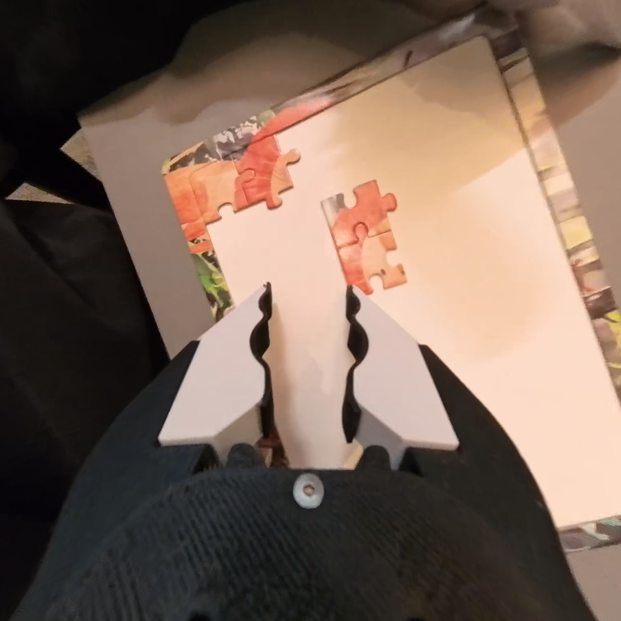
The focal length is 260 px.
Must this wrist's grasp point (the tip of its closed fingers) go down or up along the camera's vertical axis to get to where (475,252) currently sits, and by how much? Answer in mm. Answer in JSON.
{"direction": "up", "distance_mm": 19}

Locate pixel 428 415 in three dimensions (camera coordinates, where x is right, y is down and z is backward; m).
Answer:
(0.031, 0.028, -0.068)

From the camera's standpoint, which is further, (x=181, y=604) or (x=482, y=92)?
(x=482, y=92)

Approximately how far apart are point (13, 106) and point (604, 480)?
1.411ft

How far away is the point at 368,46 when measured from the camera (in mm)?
151

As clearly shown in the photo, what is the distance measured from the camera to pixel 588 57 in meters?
0.135

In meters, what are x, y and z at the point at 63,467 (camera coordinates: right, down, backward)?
(-0.125, 0.079, -0.131)

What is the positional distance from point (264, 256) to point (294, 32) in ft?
0.443

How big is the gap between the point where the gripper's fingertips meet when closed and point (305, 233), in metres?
0.035

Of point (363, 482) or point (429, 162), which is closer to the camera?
point (363, 482)

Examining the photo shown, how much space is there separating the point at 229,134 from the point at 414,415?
7.43 inches

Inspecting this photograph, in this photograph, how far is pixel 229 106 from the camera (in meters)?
0.166

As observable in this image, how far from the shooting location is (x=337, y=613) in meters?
0.037

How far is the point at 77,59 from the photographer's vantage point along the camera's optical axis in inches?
6.15

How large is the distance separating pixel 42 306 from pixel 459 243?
230 mm

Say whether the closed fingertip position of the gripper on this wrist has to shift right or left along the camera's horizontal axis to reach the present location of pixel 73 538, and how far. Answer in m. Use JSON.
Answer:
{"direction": "left", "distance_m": 0.043}

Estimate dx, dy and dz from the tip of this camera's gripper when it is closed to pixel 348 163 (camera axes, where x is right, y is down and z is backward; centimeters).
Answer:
(2.3, -7.4, -0.4)

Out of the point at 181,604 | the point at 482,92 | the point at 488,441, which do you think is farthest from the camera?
the point at 482,92

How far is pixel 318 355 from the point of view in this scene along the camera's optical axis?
16.4 cm

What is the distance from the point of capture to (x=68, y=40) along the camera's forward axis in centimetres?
14.9

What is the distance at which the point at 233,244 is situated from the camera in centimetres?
17.1

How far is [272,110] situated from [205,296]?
125mm

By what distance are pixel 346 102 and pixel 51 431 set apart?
240 millimetres

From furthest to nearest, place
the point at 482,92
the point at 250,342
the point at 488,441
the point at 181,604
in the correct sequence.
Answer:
1. the point at 482,92
2. the point at 250,342
3. the point at 488,441
4. the point at 181,604

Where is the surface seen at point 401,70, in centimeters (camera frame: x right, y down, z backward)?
(5.2, -13.8, -14.9)

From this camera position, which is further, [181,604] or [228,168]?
[228,168]

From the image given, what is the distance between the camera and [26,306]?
133 mm
